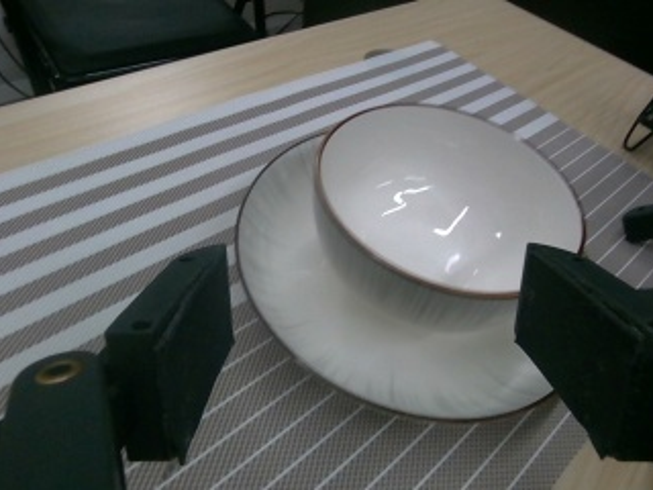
Quick one: point (470,180) or point (376,99), which is farther out from the camera? Format: JSON
Answer: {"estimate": "point (376,99)"}
Quick one: point (276,92) or the white dark-rimmed plate @ (307,307), which is farther out from the camera? Format: JSON
Answer: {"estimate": "point (276,92)"}
Quick one: the white bowl @ (449,205) or point (133,60), which is farther out from the camera? Format: JSON
Answer: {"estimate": "point (133,60)"}
Tell me the distance from the viewpoint to point (121,260). (Unit: m) Format: JSON
Answer: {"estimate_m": 0.23}
what is distance of point (3,305) to the camera
(Unit: m) Format: JSON
Answer: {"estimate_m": 0.21}
How far would I have to move to get from the white dark-rimmed plate @ (307,307) to the white bowl @ (449,205) in a straight line in m? Format: JSON
Answer: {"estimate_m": 0.09}
Work out how far point (364,319) is from the camera's viewpoint. (Unit: m) Format: JSON
Answer: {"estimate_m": 0.23}
Not the pixel distance, the real one: how far is point (133,60) from point (376,99) in m? Format: JSON
Answer: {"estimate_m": 0.60}
